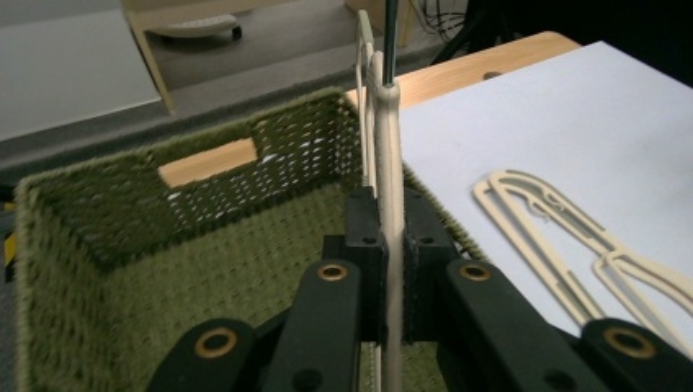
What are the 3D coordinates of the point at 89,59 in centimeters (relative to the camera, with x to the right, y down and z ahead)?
(-82.7, -43.9, 112.9)

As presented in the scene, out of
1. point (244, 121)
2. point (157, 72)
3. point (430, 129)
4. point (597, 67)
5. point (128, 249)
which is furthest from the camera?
point (157, 72)

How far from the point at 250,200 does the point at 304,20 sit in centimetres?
185.4

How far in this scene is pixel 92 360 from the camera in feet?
0.801

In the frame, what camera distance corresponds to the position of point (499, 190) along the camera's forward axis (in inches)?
16.07

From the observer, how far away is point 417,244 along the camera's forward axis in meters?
0.078

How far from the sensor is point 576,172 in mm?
447

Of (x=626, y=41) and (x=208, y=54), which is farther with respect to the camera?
(x=208, y=54)

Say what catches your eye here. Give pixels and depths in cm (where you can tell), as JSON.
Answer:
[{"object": "hanger", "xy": [389, 147]}, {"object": "basket", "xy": [123, 245], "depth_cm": 32.8}]

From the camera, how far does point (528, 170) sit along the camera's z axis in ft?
1.456

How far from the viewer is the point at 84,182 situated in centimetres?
26.5

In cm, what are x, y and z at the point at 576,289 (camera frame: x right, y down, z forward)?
(22.2, 9.1, 34.1)

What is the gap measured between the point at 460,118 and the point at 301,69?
4.251ft

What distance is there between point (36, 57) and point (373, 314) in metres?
1.420

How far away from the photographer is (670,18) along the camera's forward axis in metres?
0.908

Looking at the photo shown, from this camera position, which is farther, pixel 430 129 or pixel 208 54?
pixel 208 54

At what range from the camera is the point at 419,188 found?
0.266 meters

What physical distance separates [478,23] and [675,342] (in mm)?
1463
